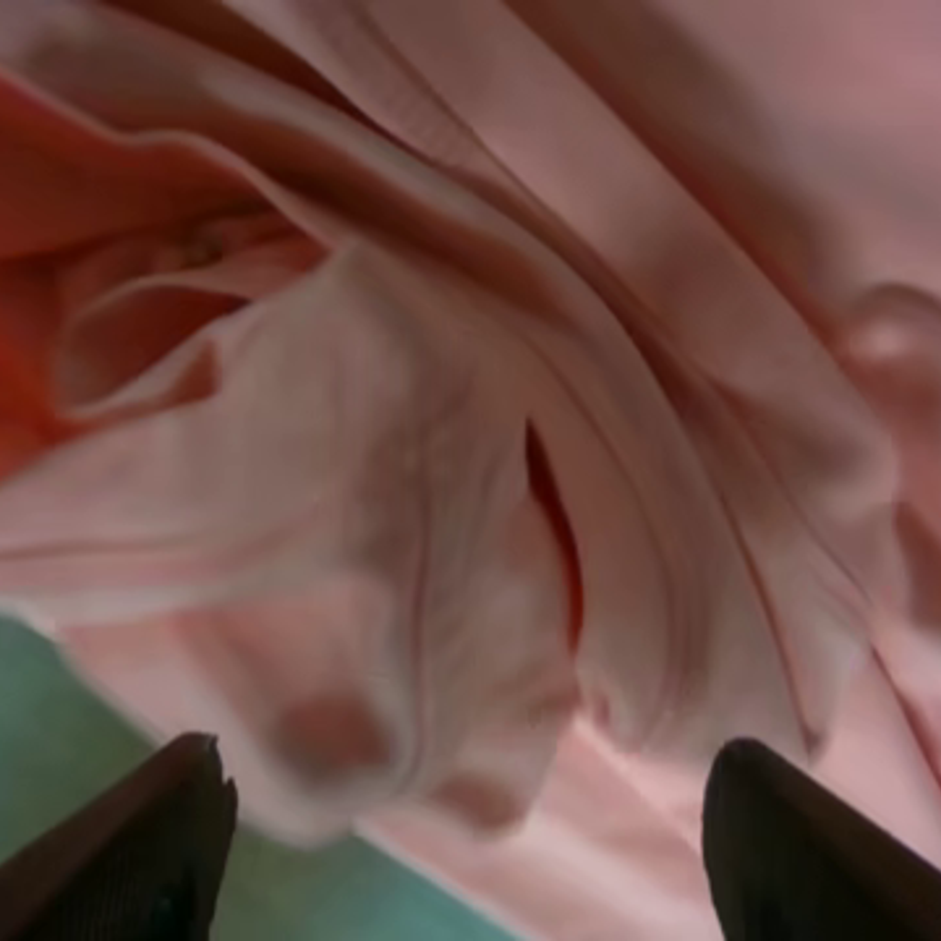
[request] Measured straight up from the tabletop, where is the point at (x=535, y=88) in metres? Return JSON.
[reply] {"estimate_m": 0.018}
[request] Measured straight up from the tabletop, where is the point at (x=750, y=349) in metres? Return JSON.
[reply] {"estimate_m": 0.023}
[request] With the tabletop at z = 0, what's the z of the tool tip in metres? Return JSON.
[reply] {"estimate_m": 0.072}
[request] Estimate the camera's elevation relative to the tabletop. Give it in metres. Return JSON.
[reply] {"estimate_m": 0.141}
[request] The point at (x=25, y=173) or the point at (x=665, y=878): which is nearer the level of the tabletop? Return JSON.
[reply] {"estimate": "point at (x=665, y=878)"}
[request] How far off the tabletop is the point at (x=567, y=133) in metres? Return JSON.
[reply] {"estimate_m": 0.018}
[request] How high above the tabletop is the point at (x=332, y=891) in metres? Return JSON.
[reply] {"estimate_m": 0.000}
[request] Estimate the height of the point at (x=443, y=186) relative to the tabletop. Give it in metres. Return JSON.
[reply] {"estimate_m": 0.026}
